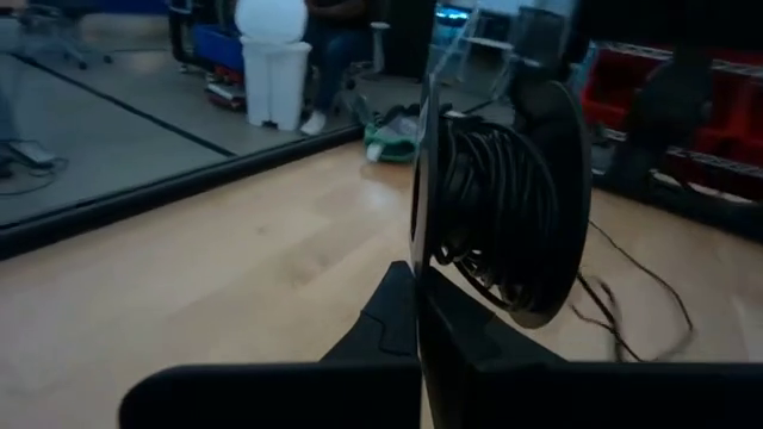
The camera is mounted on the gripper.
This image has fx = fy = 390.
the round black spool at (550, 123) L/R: Right
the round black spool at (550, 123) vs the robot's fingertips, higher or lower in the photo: Higher
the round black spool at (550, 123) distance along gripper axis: 0.023 m
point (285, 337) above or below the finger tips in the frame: Below
